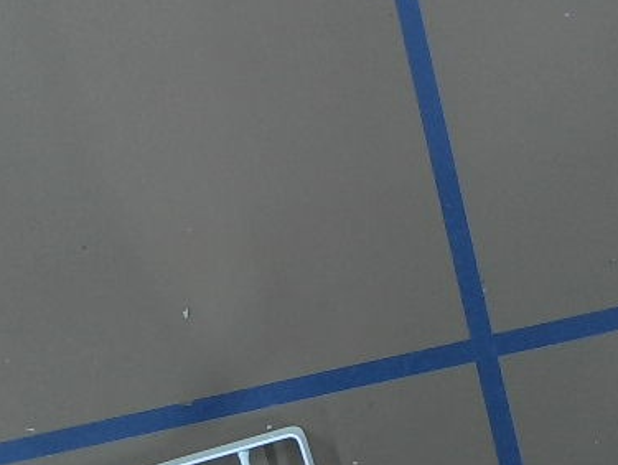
**Question:** Say the depth of the point at x=458, y=70. Measure in cm.
**Answer:** 33.8 cm

**Question:** Please determine how far apart the point at x=597, y=436 and the point at x=458, y=70 are. Measure in cm.
**Answer:** 17.3 cm

**Question:** What's the distance from my viewpoint to the point at x=409, y=169 (cm)?
**Answer:** 33.9 cm

**Question:** What depth would a depth sensor at the camera report for the point at x=147, y=84 (cm)?
**Answer:** 34.7 cm

**Question:** Camera-to-point at x=127, y=60 range (cm)?
**Answer:** 34.8 cm

**Question:** Give me the depth of the point at x=196, y=246. Measure in cm.
**Answer:** 34.5 cm

**Question:** Depth estimate for the point at x=597, y=436, please. Measure in cm.
**Answer:** 33.4 cm

